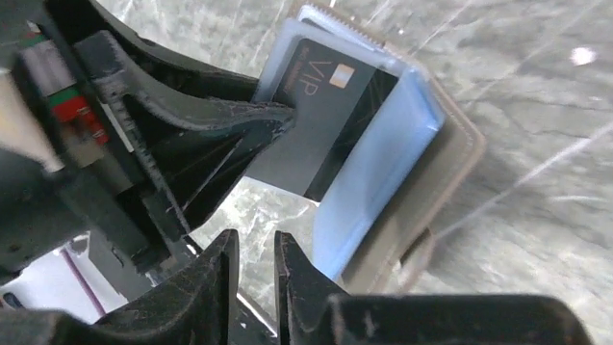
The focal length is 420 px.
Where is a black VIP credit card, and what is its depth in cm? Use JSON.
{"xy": [332, 87], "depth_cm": 20.9}
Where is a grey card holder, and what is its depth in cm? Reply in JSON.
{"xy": [389, 261], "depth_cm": 16.7}
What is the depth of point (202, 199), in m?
0.193
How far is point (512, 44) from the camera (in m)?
0.175
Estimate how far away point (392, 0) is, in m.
0.204
